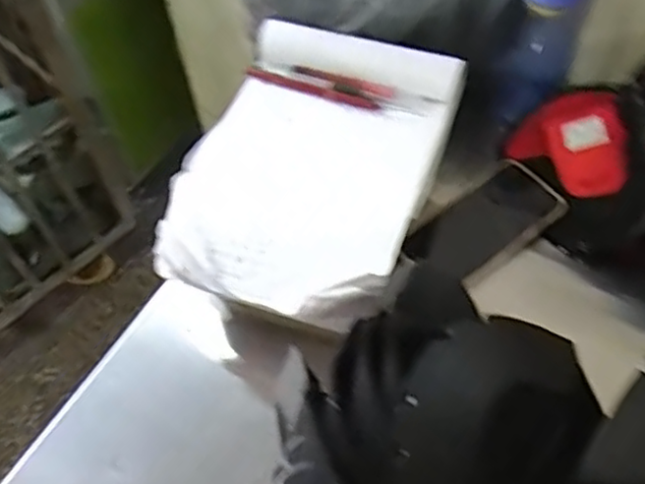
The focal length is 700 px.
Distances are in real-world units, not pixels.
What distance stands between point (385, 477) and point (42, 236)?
1.059 m

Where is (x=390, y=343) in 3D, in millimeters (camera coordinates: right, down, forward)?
(43, 64, 435)

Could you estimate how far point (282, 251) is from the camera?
56.5cm

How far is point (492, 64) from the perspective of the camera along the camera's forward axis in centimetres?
70.4

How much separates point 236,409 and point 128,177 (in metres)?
1.017

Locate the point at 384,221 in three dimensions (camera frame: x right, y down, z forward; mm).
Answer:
(51, -16, 567)

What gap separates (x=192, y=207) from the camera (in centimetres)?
58.9

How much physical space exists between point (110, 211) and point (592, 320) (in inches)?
36.19

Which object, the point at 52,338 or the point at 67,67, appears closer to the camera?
the point at 67,67

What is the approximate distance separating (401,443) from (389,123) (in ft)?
1.078

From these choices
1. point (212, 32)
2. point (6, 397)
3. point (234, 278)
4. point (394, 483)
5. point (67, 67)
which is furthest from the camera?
point (6, 397)

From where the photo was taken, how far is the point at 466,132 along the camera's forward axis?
0.749 meters

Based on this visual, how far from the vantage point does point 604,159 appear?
0.673m

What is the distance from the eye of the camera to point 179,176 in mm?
609

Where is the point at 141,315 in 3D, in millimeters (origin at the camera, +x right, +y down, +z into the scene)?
(-167, 67, 640)

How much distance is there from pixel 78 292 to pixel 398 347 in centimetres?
124.4

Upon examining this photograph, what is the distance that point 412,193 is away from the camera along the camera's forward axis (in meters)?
0.579

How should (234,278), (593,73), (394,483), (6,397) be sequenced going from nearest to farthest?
1. (394,483)
2. (234,278)
3. (593,73)
4. (6,397)

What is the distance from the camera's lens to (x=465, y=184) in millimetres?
699

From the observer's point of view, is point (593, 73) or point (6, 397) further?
point (6, 397)

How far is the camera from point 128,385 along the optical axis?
61.1cm

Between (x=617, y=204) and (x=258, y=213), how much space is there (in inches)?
13.17

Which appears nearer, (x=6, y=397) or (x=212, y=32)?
(x=212, y=32)
